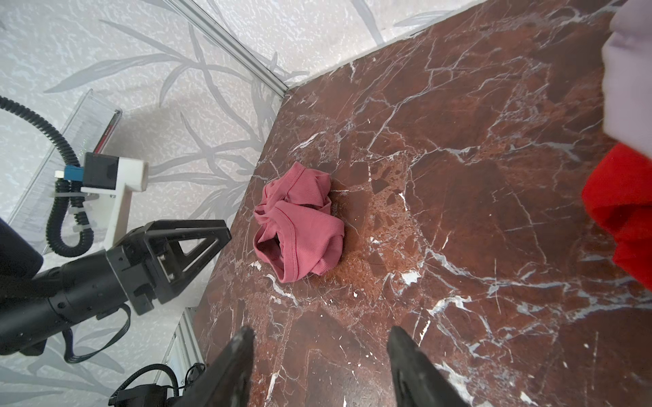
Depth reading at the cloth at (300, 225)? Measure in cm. It's 35.2 cm away.
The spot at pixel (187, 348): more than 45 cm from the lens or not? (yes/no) Yes
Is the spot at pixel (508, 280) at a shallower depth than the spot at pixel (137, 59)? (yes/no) Yes
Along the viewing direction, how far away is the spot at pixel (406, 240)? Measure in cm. Depth: 28.0 cm.
